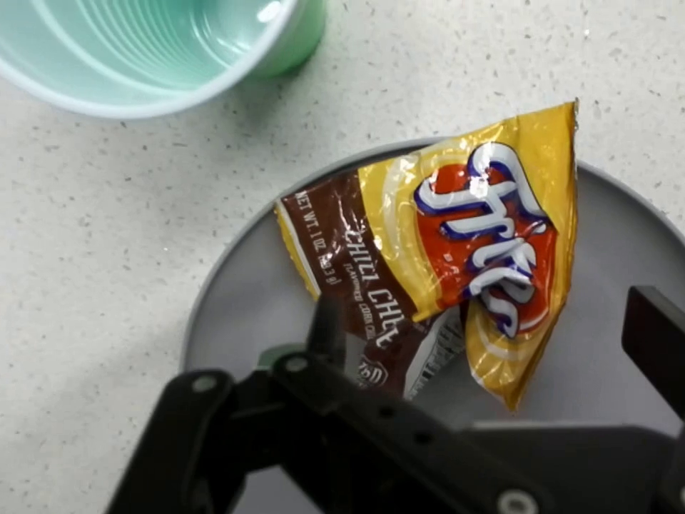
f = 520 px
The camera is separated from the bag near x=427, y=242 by 21.4 cm.
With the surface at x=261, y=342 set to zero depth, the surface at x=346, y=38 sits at -3.7 cm.
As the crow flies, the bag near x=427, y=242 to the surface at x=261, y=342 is 10.1 cm.
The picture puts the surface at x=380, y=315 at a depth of 22.3 cm.
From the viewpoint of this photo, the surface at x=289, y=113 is 23.7 cm away.
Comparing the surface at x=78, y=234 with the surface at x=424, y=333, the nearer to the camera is the surface at x=424, y=333.
